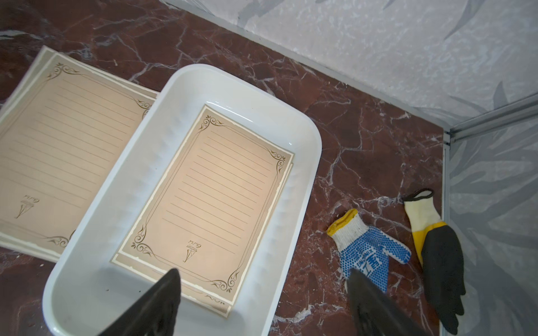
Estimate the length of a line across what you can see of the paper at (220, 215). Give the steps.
Physical size ≈ 18.4 cm
Endpoints: (159, 182), (259, 237)
Size in pixels = √((259 − 159)² + (237 − 182)²) = 114 px
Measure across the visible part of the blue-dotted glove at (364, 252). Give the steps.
Physical size ≈ 13.1 cm
Endpoints: (329, 227), (388, 270)
Size in pixels = √((388 − 329)² + (270 − 227)²) = 73 px
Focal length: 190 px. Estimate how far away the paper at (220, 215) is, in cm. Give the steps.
Depth = focal length × physical size / size in pixels = 190 × 18.4 / 114 = 30.7 cm
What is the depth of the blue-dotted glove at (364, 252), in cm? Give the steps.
Depth = focal length × physical size / size in pixels = 190 × 13.1 / 73 = 34.1 cm
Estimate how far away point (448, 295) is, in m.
0.347
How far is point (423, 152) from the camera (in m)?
0.441
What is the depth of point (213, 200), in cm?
31.6
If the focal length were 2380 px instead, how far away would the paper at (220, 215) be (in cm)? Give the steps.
Depth = focal length × physical size / size in pixels = 2380 × 18.4 / 114 = 384.1 cm
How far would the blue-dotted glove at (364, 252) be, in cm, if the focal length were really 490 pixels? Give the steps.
Depth = focal length × physical size / size in pixels = 490 × 13.1 / 73 = 87.9 cm
